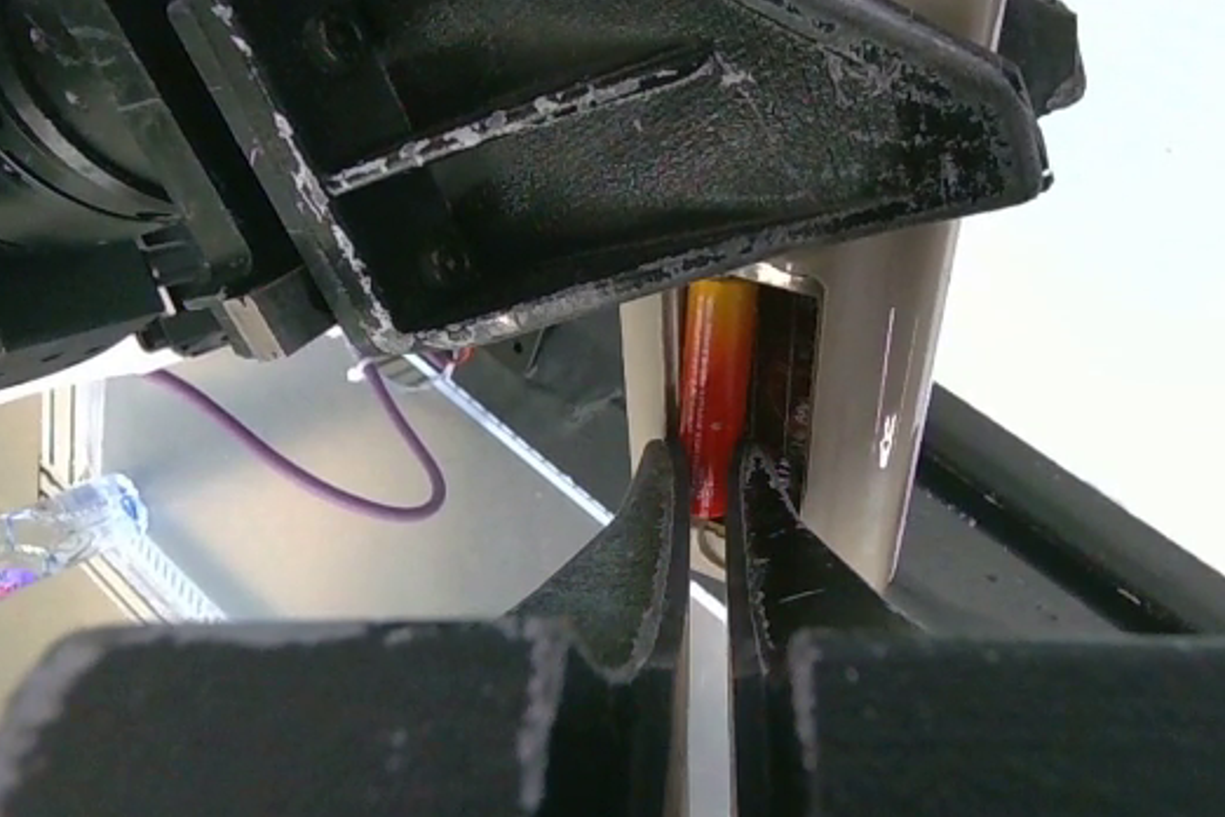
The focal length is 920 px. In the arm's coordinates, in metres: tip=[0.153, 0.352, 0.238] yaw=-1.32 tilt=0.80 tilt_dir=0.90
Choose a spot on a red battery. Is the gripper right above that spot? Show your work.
Red battery: pixel (721, 306)
Going straight down, the gripper lands at: (1041, 252)
Error right in the picture: about 0.007 m, after correcting for the viewing angle (in raw pixels, the point is left of the landing spot)
Error up in the picture: about 0.028 m, after correcting for the viewing angle (in raw pixels, the point is below the landing spot)
Picture right, in the arm's axes = (cos(yaw), sin(yaw)) = (cos(-1.32), sin(-1.32)) = (0.248, -0.969)
Picture up, in the arm's axes = (-sin(yaw), cos(yaw)) = (0.969, 0.248)
Move = error right * picture right + error up * picture up = 0.007 * (0.248, -0.969) + 0.028 * (0.969, 0.248) = (0.029, 0.000) m
Target = tip + move = (0.153, 0.352) + (0.029, 0.000) = (0.182, 0.352) m
Distance to move = sqrt(0.029^2 + 0.000^2) = 0.029 m
Lined up (within 0.02 m)? 0.029 >= 0.02, so no
